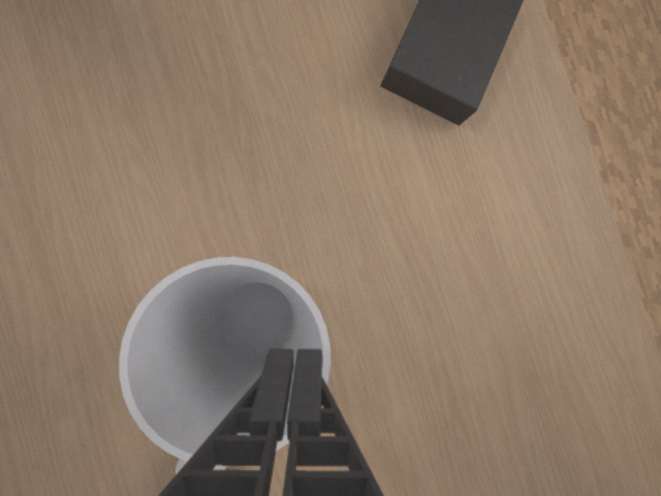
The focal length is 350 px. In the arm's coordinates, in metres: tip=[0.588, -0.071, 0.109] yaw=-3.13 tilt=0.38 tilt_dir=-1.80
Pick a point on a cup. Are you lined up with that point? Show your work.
Cup: pixel (211, 346)
Where the gripper would land: (294, 312)
Error right in the picture ≈ -0.050 m
Error up in the picture ≈ -0.018 m
Picture right, in the arm's axes = (cos(yaw), sin(yaw)) = (cos(-3.13), sin(-3.13)) = (-1.000, -0.012)
Picture up, in the arm's axes = (-sin(yaw), cos(yaw)) = (0.012, -1.000)
Move = error right × picture right + error up × picture up = -0.050 × (-1.000, -0.012) + (-0.018) × (0.012, -1.000) = (0.050, 0.019) m
New position = tip + move = (0.588, -0.071) + (0.050, 0.019) = (0.638, -0.052) m
Length of the move = √(0.050² + 0.019²) = 0.053 m
Lined up (within 0.02 m)? 0.053 ≥ 0.02, so no
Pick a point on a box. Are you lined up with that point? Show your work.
Box: pixel (450, 54)
Where the gripper would land: (294, 312)
Error right in the picture ≈ 0.104 m
Error up in the picture ≈ 0.181 m
Picture right, in the arm's axes = (cos(yaw), sin(yaw)) = (cos(-3.13), sin(-3.13)) = (-1.000, -0.012)
Picture up, in the arm's axes = (-sin(yaw), cos(yaw)) = (0.012, -1.000)
Move = error right × picture right + error up × picture up = 0.104 × (-1.000, -0.012) + 0.181 × (0.012, -1.000) = (-0.102, -0.182) m
New position = tip + move = (0.588, -0.071) + (-0.102, -0.182) = (0.486, -0.253) m
Length of the move = √((-0.102)² + (-0.182)²) = 0.209 m
Lined up (within 0.02 m)? 0.209 ≥ 0.02, so no
